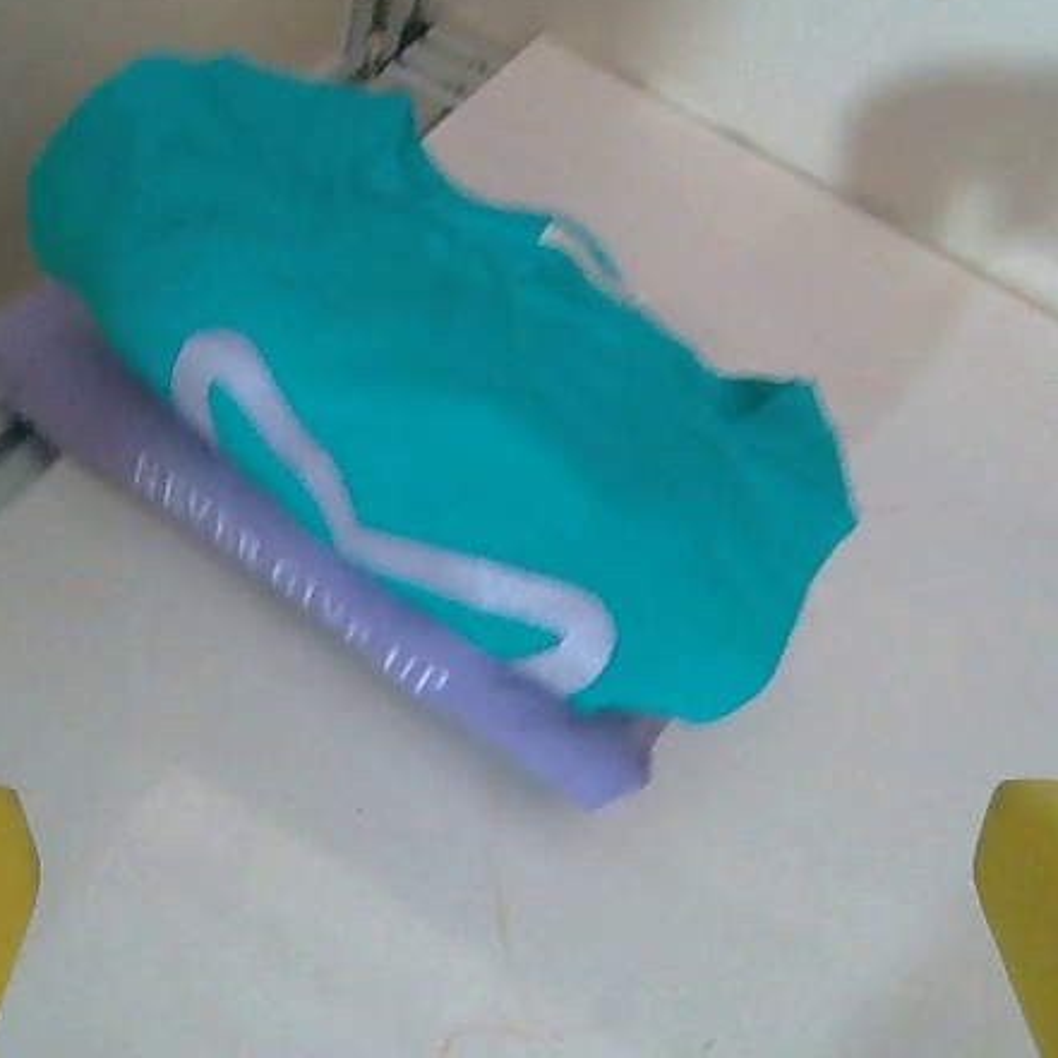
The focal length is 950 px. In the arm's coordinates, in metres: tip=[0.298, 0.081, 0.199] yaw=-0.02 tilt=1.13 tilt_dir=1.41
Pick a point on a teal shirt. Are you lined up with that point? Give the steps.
Teal shirt: at (505, 416)
Spot straight below the gripper: (295, 1055)
Offset right in the image ≈ 0.024 m
Offset up in the image ≈ 0.129 m
Image right, in the arm's axes = (cos(yaw), sin(yaw)) = (cos(-0.02), sin(-0.02)) = (1.000, -0.020)
Image up, in the arm's axes = (-sin(yaw), cos(yaw)) = (0.020, 1.000)
Move = offset right × image right + offset up × image up = 0.024 × (1.000, -0.020) + 0.129 × (0.020, 1.000) = (0.027, 0.129) m
Goal = tip + move = (0.298, 0.081) + (0.027, 0.129) = (0.325, 0.210) m
Length of the move = √(0.027² + 0.129²) = 0.132 m
Lined up (within 0.02 m)? 0.132 ≥ 0.02, so no
